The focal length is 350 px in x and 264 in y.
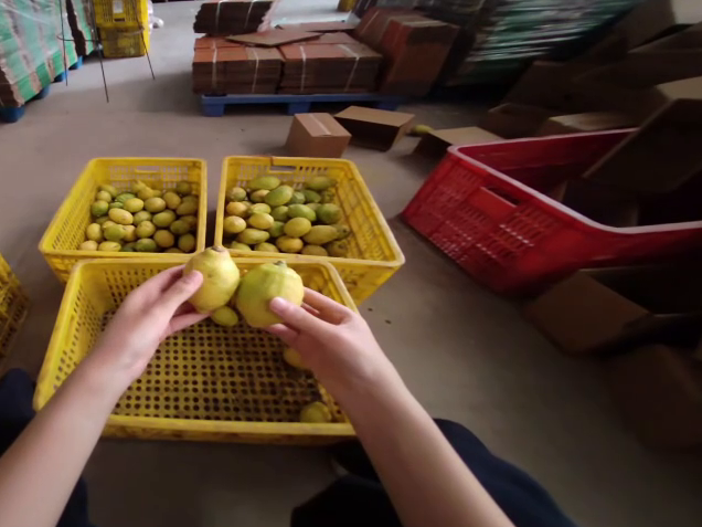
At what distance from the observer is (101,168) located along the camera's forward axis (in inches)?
31.92

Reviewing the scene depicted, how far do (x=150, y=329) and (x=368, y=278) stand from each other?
25.88 inches

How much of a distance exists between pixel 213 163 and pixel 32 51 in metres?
1.34

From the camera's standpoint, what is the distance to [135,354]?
0.24 m

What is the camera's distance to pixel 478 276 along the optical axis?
131.1 cm

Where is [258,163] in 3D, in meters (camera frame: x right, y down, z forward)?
(-0.216, -0.373, 1.005)

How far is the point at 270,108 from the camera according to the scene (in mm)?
1800

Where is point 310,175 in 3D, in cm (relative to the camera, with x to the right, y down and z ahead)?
(-8.8, -33.1, 109.2)

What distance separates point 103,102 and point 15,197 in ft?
3.63

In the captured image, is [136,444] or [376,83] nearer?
[136,444]

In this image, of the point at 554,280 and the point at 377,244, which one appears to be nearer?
the point at 377,244

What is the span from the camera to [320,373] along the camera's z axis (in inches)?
12.88

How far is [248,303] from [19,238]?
39.14 inches

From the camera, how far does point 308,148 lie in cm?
136.2

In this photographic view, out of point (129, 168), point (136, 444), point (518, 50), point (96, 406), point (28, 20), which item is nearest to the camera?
point (96, 406)

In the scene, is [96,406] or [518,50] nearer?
[96,406]

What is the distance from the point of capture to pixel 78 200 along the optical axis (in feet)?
2.33

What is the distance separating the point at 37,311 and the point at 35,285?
10.6cm

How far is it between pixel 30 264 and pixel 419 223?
47.34 inches

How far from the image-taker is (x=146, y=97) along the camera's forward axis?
1.67m

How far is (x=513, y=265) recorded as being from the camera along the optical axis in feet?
4.01

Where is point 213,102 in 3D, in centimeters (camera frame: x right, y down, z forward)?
(-54.8, -103.0, 156.0)

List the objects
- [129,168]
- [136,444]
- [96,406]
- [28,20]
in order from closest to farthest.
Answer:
[96,406], [136,444], [129,168], [28,20]
